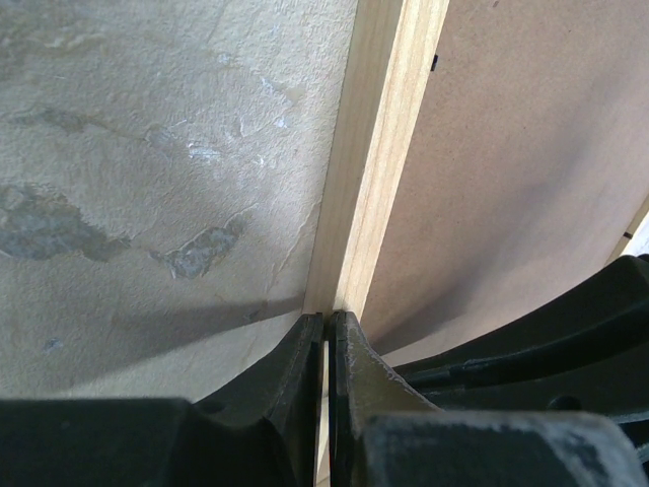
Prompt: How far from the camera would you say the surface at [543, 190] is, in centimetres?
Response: 21

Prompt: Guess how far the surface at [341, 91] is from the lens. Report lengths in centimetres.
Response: 11

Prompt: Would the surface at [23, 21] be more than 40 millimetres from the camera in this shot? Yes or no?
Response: yes

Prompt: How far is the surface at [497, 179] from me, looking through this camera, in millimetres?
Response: 178

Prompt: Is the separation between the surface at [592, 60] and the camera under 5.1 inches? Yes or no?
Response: no

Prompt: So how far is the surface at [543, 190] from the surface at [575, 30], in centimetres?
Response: 8

